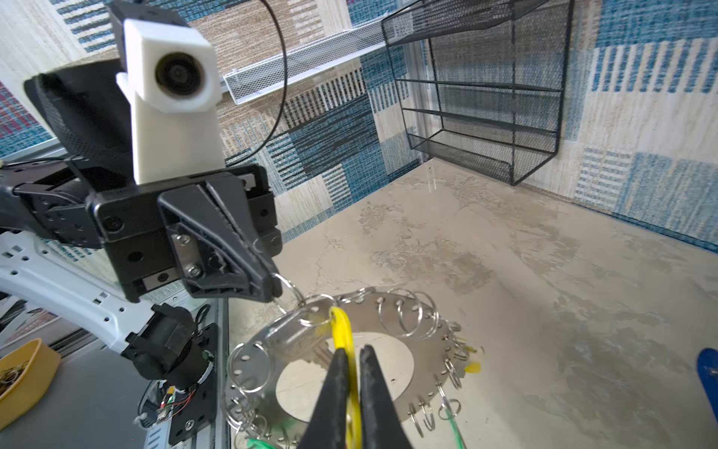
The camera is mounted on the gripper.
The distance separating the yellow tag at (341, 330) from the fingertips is 1.3 cm.
